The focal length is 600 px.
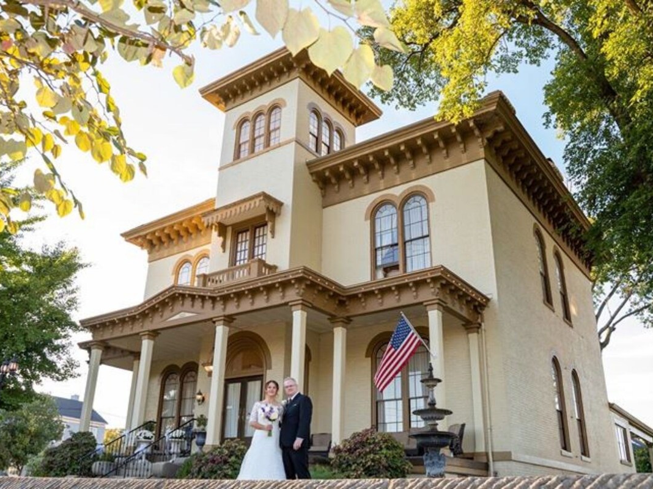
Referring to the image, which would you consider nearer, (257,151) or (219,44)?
(219,44)

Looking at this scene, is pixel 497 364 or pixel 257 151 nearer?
pixel 497 364

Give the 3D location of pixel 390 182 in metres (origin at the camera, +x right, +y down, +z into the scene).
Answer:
(1.93, -1.89, 18.07)

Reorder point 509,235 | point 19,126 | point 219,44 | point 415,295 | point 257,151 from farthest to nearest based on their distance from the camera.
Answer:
point 257,151 > point 509,235 > point 415,295 > point 19,126 > point 219,44

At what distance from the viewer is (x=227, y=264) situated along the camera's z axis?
748 inches

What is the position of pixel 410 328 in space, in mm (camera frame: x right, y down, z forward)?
(1806, 1815, 12860)

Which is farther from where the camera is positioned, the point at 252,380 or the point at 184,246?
the point at 184,246

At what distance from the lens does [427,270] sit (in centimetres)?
1368

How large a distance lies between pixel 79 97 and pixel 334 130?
58.7 ft

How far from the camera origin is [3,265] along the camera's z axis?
66.3ft

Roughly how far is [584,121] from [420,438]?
10.3 meters

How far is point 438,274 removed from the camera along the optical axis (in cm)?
1358

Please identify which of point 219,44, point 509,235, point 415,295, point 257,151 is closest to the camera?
point 219,44

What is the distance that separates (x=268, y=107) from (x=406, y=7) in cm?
588

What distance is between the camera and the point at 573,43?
1605 cm

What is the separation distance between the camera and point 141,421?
16181 mm

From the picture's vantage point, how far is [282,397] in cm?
1578

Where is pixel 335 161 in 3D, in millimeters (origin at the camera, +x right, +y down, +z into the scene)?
(294, -2598, 18635)

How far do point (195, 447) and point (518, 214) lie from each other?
11676mm

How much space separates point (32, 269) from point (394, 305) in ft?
46.2

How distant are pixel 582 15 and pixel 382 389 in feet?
36.5

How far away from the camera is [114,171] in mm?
3731

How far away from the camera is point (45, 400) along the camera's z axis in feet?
89.0
